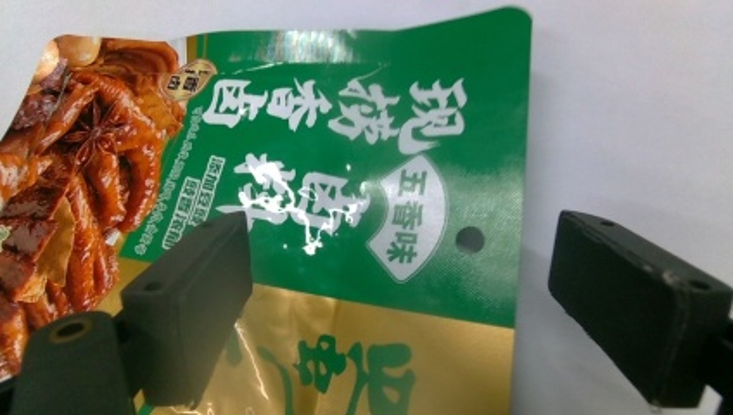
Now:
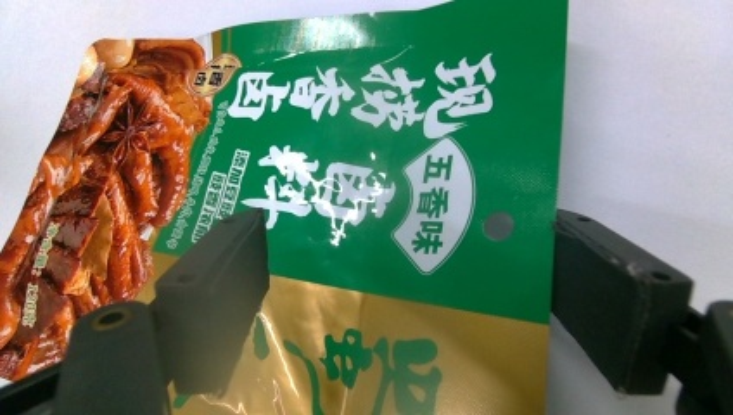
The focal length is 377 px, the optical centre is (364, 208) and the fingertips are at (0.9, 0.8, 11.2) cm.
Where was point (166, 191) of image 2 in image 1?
[135, 195]
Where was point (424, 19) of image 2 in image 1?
[399, 40]
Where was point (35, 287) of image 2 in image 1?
out of view
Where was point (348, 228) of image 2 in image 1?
[323, 237]
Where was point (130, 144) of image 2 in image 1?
[95, 145]
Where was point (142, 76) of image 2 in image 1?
[110, 76]
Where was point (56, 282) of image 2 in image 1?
[5, 289]
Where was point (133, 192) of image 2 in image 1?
[98, 196]
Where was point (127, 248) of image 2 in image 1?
[90, 253]
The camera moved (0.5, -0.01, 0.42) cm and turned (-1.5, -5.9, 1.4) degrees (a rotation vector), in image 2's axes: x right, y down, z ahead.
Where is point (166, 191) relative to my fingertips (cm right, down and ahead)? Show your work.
Same point in image 1: (135, 195)
Lens distortion: small
With the camera's turn undone = (135, 195) rotated by (1.5, 5.9, -1.4) degrees = (185, 191)
Disparity in x = 185 - 166 = 19 px
Pixels from centre = 185 - 364 = -179 px
Depth = (focal length * move right - pixels from centre * move ahead) / disparity = (377 * 0.5 - (-179) * 0.42) / 19 = (188.5 - (-75.18)) / 19 = 263.68 / 19 = 13.9 cm
Right of the camera = (x - centre x) * depth / focal length = (166 - 364) * 13.9 / 377 = -7.3 cm
Down from the camera = (y - centre y) * depth / focal length = (191 - 208) * 13.9 / 377 = -0.6 cm
Offset = (right, down, depth) - fingertips = (-7.3, -0.6, 13.9) - (0.9, 0.8, 11.2) = (-8.2, -1.4, 2.7) cm
Would the fingertips close on that exact spot? no
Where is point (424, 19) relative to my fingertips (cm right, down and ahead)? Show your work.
Same point in image 1: (399, 40)
Lens distortion: small
With the camera's turn undone = (399, 40) rotated by (1.5, 5.9, -1.4) degrees = (435, 24)
Disparity in x = 435 - 424 = 11 px
Pixels from centre = 435 - 364 = 71 px
Depth = (focal length * move right - pixels from centre * move ahead) / disparity = (377 * 0.5 - 71 * 0.42) / 11 = (188.5 - 29.82) / 11 = 158.68 / 11 = 14.4 cm
Right of the camera = (x - centre x) * depth / focal length = (424 - 364) * 14.4 / 377 = 2.3 cm
Down from the camera = (y - centre y) * depth / focal length = (19 - 208) * 14.4 / 377 = -7.2 cm
Offset = (right, down, depth) - fingertips = (2.3, -7.2, 14.4) - (0.9, 0.8, 11.2) = (1.4, -8.0, 3.2) cm
Would the fingertips close on that exact spot? no
